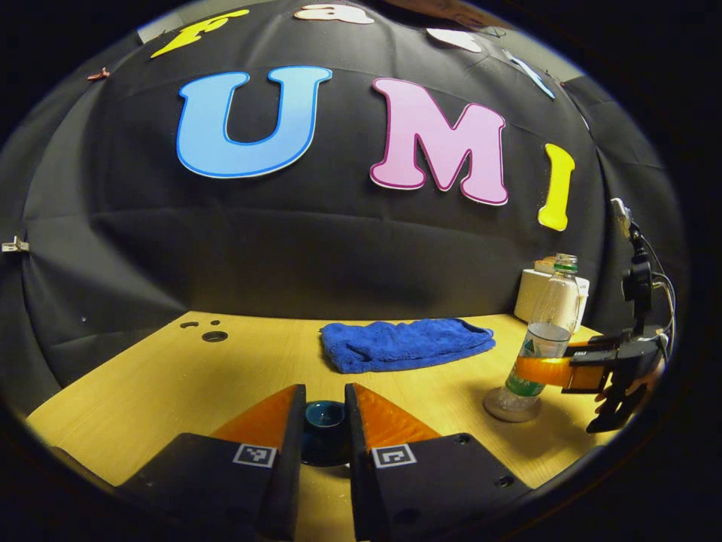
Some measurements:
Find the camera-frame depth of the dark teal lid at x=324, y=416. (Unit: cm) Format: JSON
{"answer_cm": 11.5}
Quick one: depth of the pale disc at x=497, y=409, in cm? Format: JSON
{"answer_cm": 21.3}
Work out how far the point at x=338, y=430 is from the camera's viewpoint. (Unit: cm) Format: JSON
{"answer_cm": 10.4}
